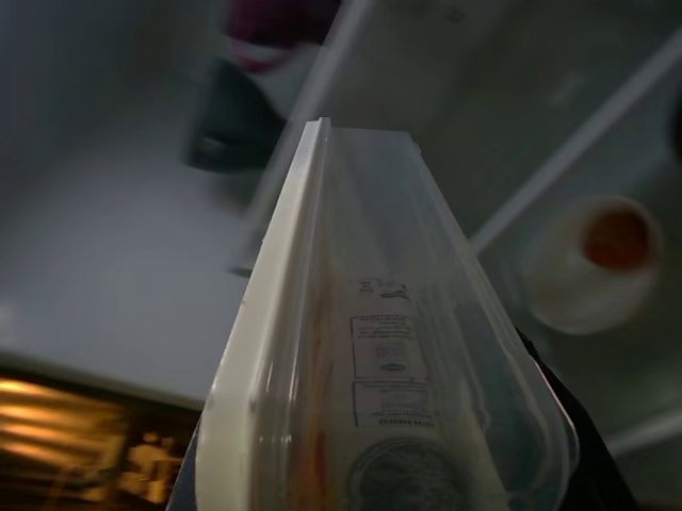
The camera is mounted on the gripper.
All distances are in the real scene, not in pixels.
Euclidean distance pixel (x=249, y=398) to pixel (x=264, y=290) - 2.3 cm
dist pixel (x=524, y=372) to pixel (x=258, y=405) - 4.4 cm
3D distance between pixel (x=274, y=300) and pixel (x=393, y=408) - 2.9 cm
pixel (x=249, y=398) distance from viewpoint - 6.6 cm
